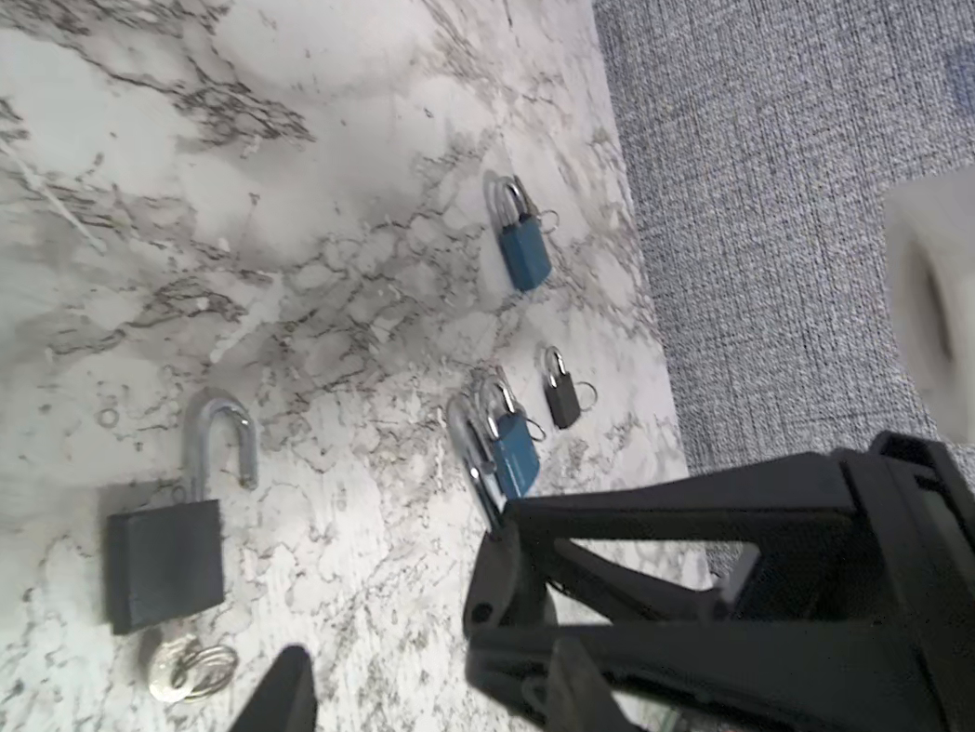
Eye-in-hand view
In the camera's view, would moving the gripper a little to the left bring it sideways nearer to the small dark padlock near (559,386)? no
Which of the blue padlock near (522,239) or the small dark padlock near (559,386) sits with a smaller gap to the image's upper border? the blue padlock
